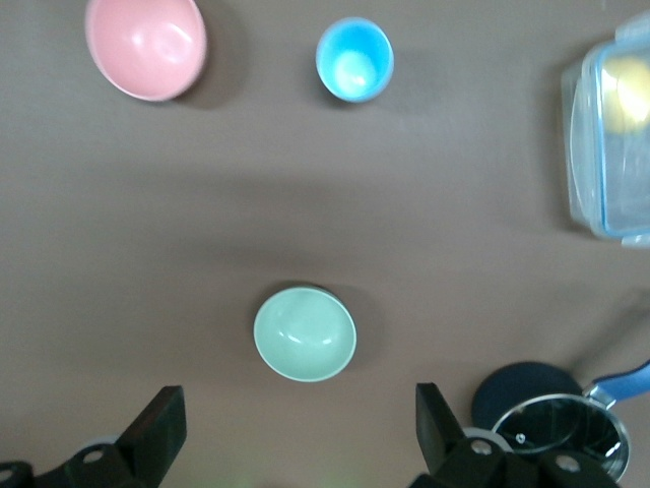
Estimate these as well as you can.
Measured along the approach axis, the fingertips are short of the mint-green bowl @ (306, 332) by 390 mm.
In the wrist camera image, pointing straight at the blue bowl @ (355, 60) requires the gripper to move up.
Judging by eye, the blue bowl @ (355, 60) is 458 mm from the camera.
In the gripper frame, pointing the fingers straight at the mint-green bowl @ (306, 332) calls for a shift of 16 mm left and 111 mm down.
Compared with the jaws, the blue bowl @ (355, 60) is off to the right.
